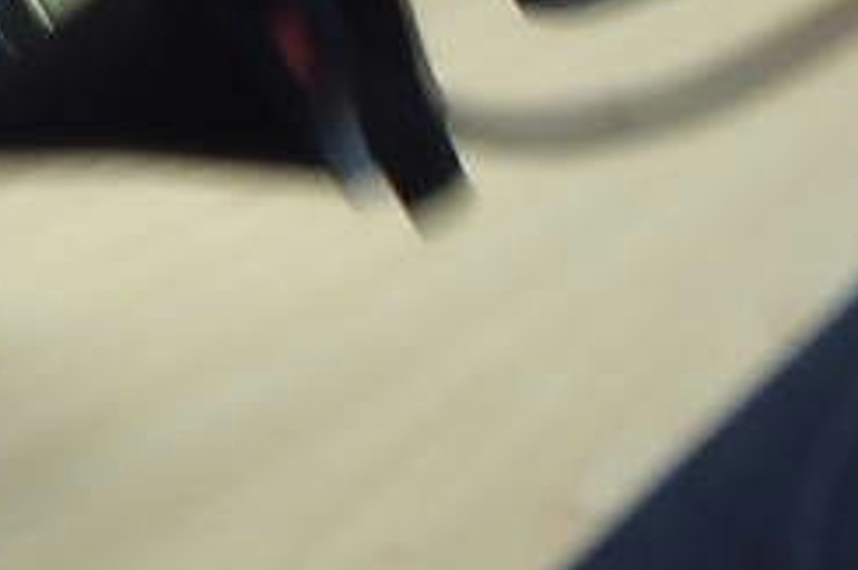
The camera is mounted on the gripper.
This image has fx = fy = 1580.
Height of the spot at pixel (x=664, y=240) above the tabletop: 0 mm.
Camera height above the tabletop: 297 mm.
